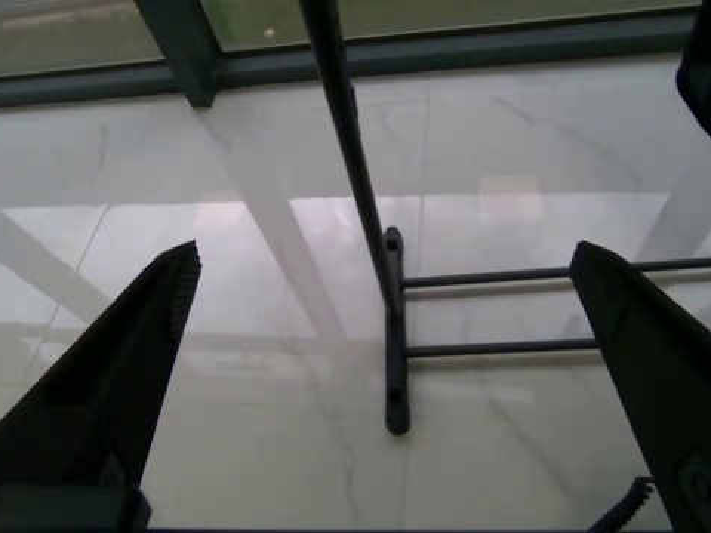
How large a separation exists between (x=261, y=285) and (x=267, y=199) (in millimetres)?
230

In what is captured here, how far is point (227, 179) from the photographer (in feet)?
3.793

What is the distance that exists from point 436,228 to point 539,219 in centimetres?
20.1

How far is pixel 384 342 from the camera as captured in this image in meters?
0.869

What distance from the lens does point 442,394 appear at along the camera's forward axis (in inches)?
31.57

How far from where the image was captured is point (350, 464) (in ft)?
2.491

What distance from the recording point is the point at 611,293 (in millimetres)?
219

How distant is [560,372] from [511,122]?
599 millimetres

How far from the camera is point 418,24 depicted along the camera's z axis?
1227 mm

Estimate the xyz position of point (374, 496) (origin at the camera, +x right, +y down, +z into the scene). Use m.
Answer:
(0.026, 0.348, 0.729)

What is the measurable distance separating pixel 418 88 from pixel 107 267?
0.860m

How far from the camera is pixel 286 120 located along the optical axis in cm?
124.3

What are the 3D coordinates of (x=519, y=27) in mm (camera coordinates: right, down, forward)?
(398, -587, 1199)

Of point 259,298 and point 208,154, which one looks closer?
point 259,298

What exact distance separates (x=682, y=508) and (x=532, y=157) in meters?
0.975

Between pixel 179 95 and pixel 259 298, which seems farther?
pixel 179 95

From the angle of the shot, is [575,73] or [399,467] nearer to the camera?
[399,467]

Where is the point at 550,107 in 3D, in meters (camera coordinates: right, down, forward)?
(0.442, -0.364, 1.122)

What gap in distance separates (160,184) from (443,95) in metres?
0.732

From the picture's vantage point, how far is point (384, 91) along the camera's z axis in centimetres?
124.2

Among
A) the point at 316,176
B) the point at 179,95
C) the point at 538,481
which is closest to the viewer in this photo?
the point at 538,481

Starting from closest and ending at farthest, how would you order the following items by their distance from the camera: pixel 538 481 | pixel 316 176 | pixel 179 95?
1. pixel 538 481
2. pixel 316 176
3. pixel 179 95

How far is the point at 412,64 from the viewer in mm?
1239
